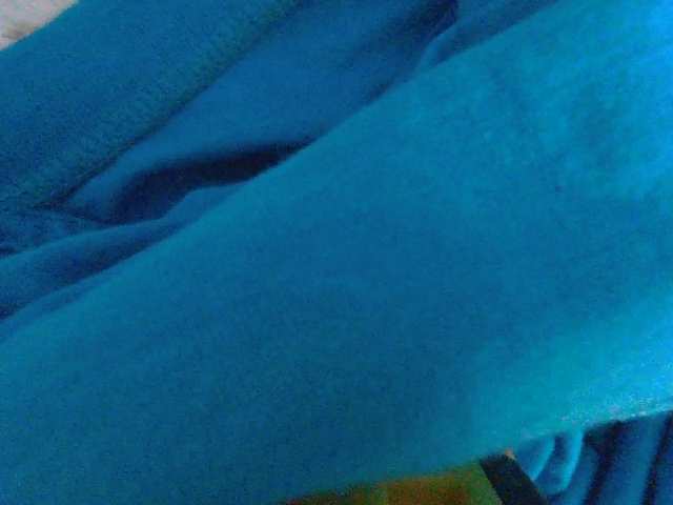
> depth from camera for the spot at (79, 209)
Reply in plain English.
About 8.2 cm.
> Give the depth of the spot at (388, 56) relative to the camera. Reply in plain English.
Depth: 9.3 cm.
> Checking: how far is the spot at (297, 89) from my camera right now? Reply in plain English.
Roughly 9.0 cm from the viewpoint.
